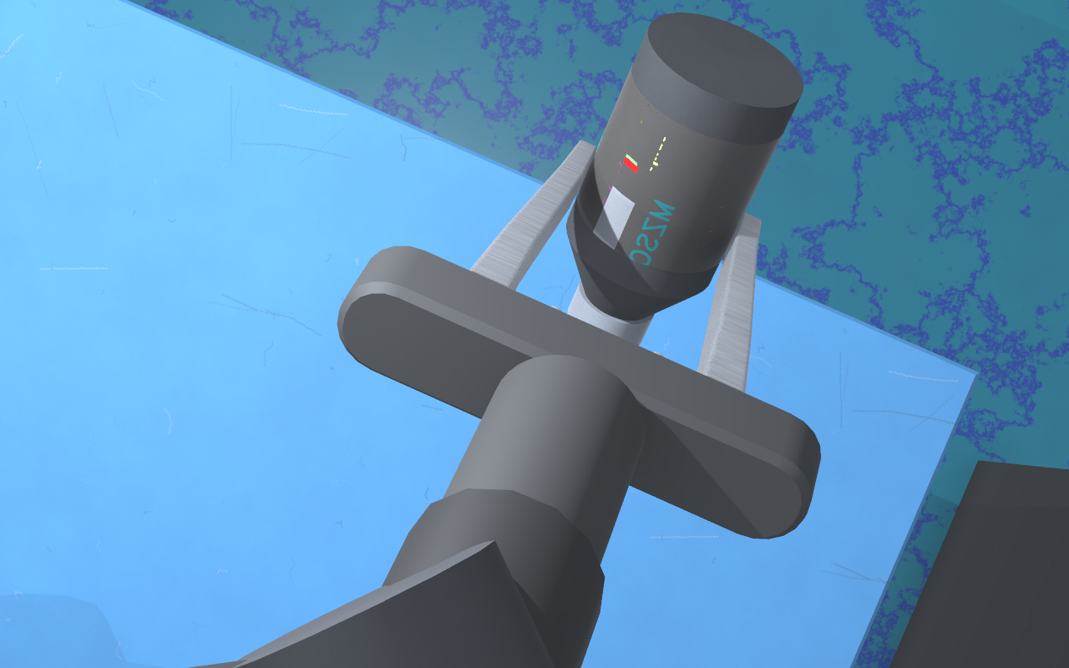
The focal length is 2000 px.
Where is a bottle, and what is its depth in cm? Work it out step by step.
Position in the image: (676, 168)
Edge pixels: (598, 146), (745, 211)
Size in pixels = sqrt((745 - 598)^2 + (211 - 146)^2) = 161 px
True size: about 5.5 cm
Depth = focal length * true size / size in pixels = 2000 * 5.5 / 161 = 68.3 cm
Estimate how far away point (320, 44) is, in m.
1.73
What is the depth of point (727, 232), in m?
0.70
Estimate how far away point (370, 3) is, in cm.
173.4
